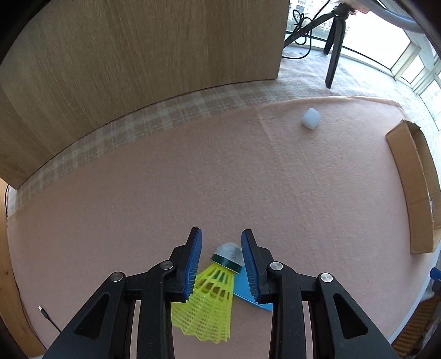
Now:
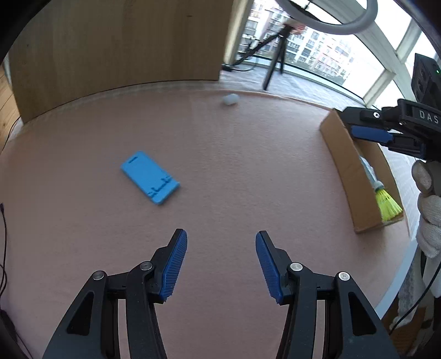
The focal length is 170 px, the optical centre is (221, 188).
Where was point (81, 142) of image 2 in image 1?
[113, 237]
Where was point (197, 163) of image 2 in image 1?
[304, 246]
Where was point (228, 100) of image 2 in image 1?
[311, 121]
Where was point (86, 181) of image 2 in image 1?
hidden
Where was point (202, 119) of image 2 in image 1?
[291, 165]
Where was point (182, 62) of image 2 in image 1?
[227, 59]
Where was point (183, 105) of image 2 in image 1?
[254, 138]
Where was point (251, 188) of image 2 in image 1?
[353, 254]
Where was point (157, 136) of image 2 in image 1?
[242, 214]
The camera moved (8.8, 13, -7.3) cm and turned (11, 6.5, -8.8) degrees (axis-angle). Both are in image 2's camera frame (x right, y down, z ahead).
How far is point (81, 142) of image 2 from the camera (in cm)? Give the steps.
Same point in image 1: (113, 237)
Lens distortion: too large to triangulate
Estimated depth ~ 19.3 cm
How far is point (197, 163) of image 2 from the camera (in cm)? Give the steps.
Same point in image 1: (304, 246)
Lens distortion: too large to triangulate
Estimated depth ~ 21.7 cm
